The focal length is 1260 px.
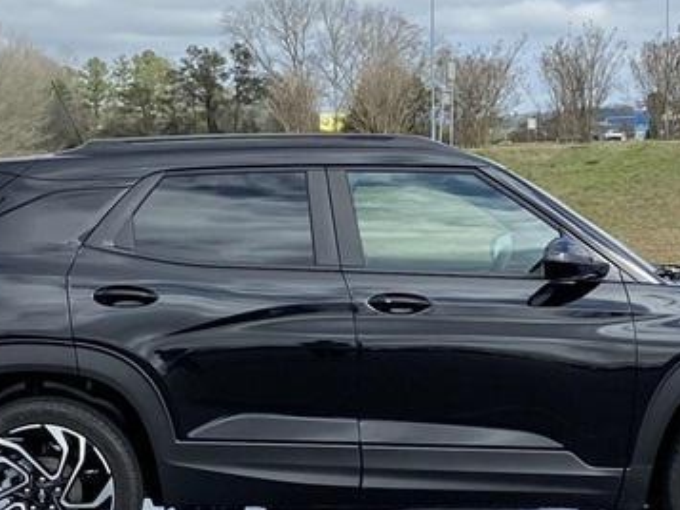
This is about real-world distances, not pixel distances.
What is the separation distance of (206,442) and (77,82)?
48.1 m

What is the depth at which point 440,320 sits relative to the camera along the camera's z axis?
16.1 ft

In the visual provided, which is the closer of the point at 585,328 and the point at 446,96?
the point at 585,328

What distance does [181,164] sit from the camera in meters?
5.27

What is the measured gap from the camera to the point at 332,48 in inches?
1521

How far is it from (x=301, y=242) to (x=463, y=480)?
3.79ft

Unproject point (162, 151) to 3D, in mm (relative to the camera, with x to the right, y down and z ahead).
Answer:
(-737, -431, 5322)

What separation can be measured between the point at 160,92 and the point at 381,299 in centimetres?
4616

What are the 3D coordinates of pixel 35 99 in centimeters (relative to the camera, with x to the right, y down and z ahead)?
(-1179, -598, 4977)

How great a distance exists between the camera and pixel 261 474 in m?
4.94

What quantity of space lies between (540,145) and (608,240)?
24.3 m

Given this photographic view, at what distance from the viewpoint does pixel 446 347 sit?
489 cm

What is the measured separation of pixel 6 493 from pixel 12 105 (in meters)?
46.7

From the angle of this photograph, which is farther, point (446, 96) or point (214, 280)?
point (446, 96)

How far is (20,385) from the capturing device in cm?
513

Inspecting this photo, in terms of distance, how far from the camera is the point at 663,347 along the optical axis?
489 cm

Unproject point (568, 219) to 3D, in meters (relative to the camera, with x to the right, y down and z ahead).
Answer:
(0.93, -0.14, 5.07)

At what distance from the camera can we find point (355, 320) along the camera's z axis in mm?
4930

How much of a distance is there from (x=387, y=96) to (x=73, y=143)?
26.6 meters

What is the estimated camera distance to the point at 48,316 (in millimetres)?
5006
